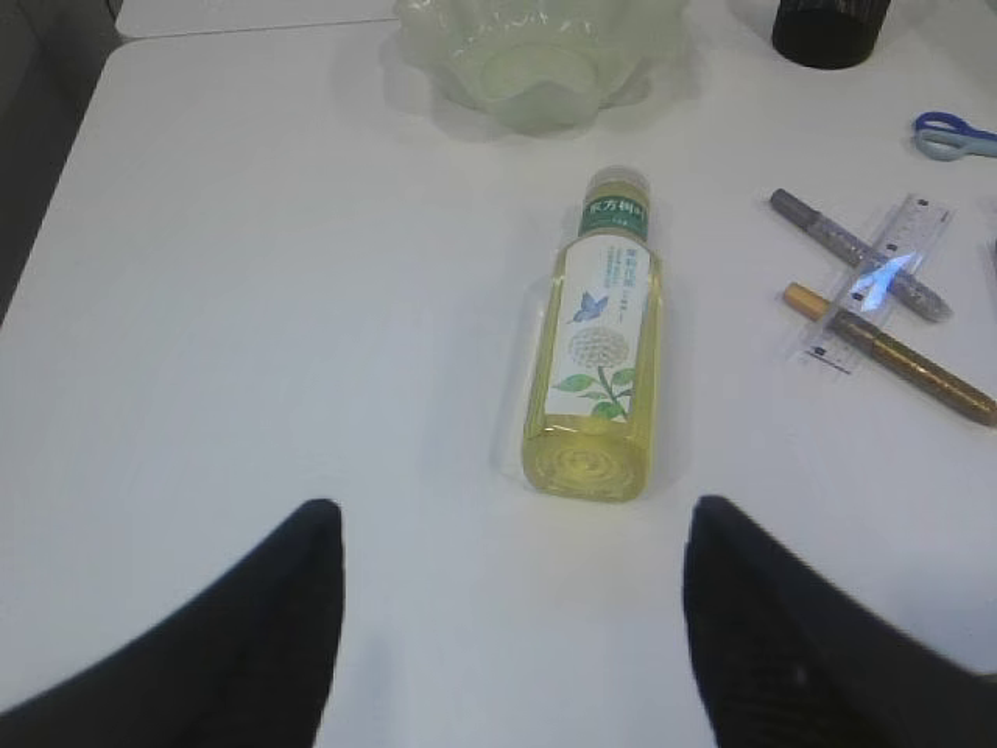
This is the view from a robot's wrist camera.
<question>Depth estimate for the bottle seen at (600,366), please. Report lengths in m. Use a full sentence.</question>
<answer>The z-distance from the camera to the bottle seen at (600,366) is 0.359 m.</answer>
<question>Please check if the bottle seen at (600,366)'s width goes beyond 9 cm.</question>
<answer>no</answer>
